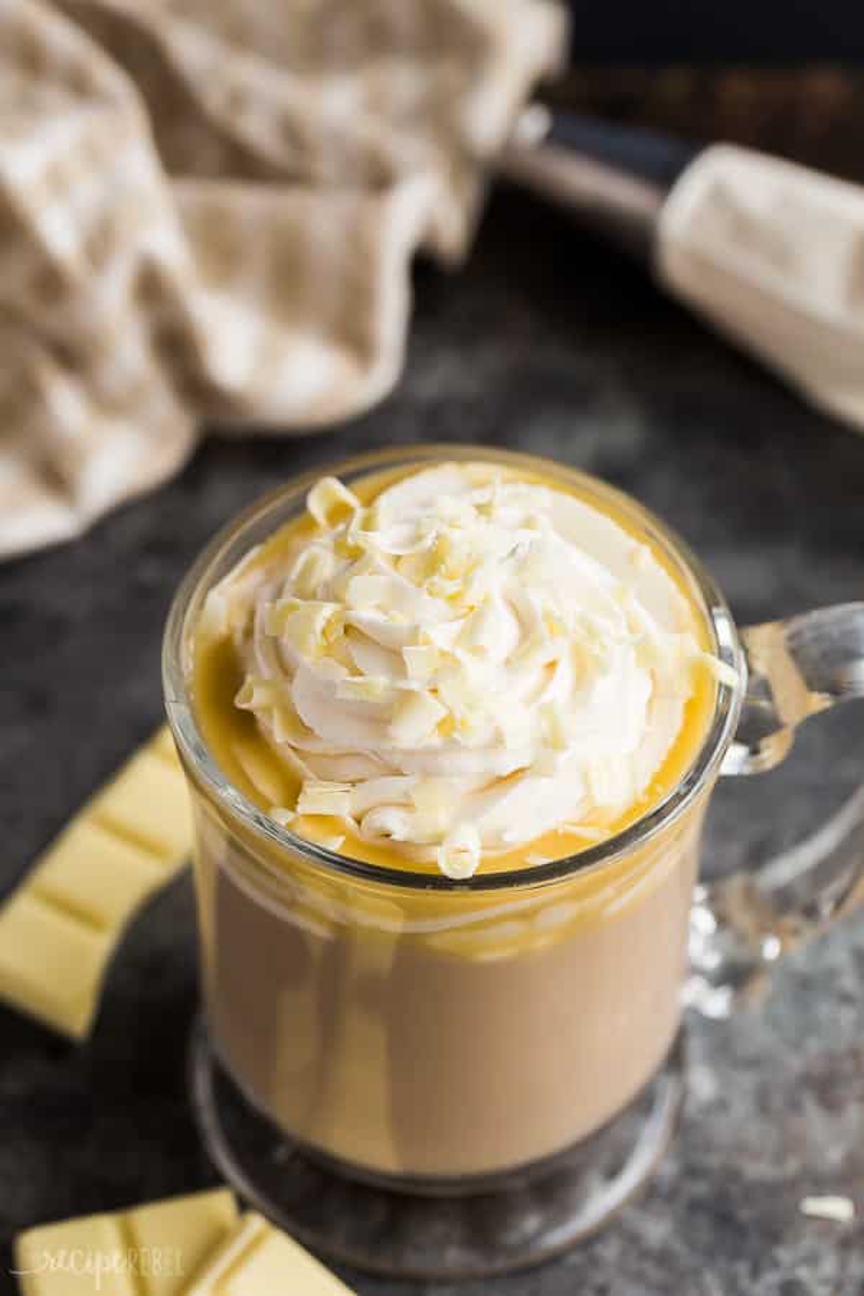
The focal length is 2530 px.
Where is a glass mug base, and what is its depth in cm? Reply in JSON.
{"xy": [441, 1207], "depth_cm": 41.1}
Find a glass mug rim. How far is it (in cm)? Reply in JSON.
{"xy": [412, 879], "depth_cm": 33.1}
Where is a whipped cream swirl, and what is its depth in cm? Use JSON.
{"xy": [461, 663], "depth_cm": 33.7}
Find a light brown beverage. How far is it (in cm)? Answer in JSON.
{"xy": [437, 962], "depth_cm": 34.8}
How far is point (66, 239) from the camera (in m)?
0.496
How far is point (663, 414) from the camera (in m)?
0.544
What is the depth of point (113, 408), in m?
0.521
